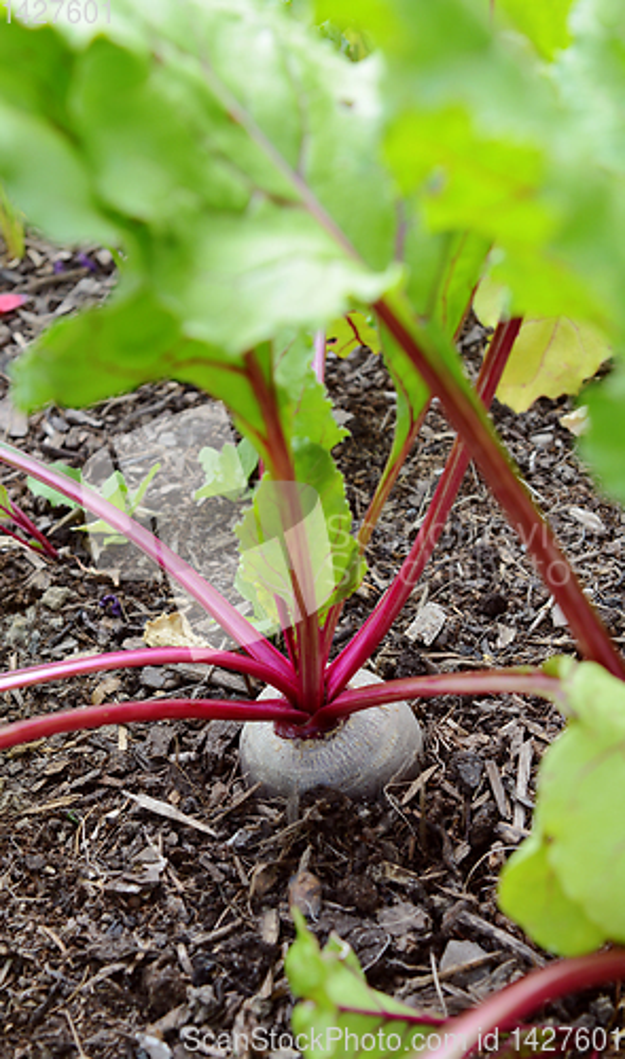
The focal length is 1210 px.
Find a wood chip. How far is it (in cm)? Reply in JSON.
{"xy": [168, 812], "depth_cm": 48.2}
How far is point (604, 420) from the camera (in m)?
0.30
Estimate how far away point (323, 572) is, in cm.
42.6
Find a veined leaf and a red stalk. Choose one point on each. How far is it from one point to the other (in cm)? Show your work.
Veined leaf: at (299, 541), depth ≈ 41.2 cm
Red stalk: at (424, 532), depth ≈ 44.8 cm
Offset across the image ≈ 4.6 cm
Depth offset = 44.8 - 41.2 = 3.6 cm
Straight-line distance = √(offset across the image² + depth offset²) = √(4.6² + 3.6²) = 5.8 cm
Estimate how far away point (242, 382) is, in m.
0.36
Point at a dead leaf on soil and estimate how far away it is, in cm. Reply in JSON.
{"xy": [172, 632], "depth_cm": 53.9}
